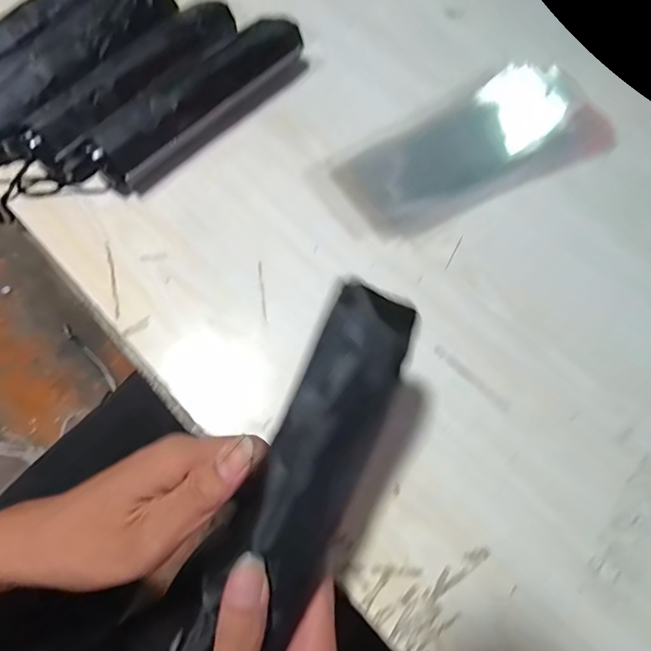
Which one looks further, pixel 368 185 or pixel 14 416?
pixel 14 416

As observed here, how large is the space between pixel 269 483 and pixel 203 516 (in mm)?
36

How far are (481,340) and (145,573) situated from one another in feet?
0.994

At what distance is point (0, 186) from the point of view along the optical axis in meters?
0.411

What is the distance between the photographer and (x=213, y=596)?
22.6cm

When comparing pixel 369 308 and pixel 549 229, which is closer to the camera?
pixel 369 308

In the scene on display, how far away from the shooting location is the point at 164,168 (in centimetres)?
41.7

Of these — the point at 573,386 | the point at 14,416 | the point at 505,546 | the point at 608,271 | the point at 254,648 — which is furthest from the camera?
the point at 14,416

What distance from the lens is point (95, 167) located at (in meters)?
0.401

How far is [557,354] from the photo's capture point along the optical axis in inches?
15.23

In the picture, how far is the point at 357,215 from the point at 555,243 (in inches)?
7.52

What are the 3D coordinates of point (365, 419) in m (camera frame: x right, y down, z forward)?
(0.023, 0.053, 0.248)

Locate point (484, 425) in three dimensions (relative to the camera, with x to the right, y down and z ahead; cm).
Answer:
(12.9, 8.1, 35.9)

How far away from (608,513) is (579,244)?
0.237m

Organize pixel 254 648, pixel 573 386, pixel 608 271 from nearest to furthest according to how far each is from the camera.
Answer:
pixel 254 648
pixel 573 386
pixel 608 271

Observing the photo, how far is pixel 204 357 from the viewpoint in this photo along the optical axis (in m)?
0.372

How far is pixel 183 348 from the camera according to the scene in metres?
0.373

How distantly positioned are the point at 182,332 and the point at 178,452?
157 mm

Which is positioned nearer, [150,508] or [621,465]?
[150,508]

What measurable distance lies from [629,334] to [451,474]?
0.208 metres

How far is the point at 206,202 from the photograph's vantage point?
41.0cm

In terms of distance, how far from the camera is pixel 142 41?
417 mm

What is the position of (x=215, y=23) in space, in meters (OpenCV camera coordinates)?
(-0.108, -0.298, 0.435)
